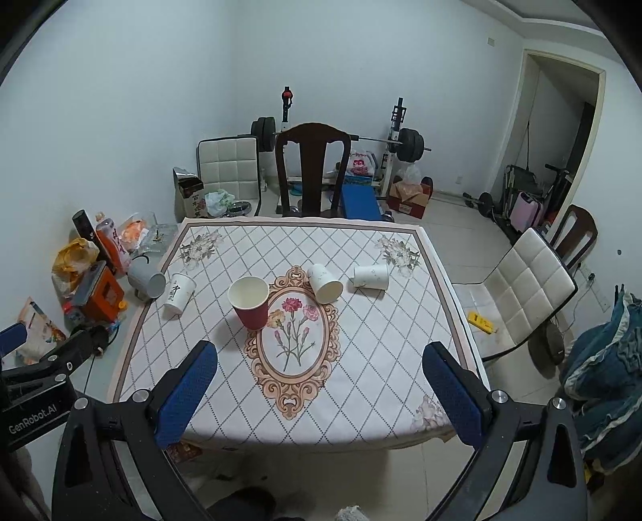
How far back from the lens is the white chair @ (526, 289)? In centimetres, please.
80.6 centimetres or so.
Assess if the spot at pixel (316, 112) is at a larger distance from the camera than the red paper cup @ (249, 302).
Yes.
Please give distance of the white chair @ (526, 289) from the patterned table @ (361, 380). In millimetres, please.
About 904 millimetres apart.
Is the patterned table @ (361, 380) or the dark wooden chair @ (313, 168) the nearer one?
That would be the patterned table.
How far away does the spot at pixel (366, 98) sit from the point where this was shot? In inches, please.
Somewhere near 71.3 inches.
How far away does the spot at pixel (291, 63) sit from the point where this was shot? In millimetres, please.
Somewhere near 1541 millimetres.
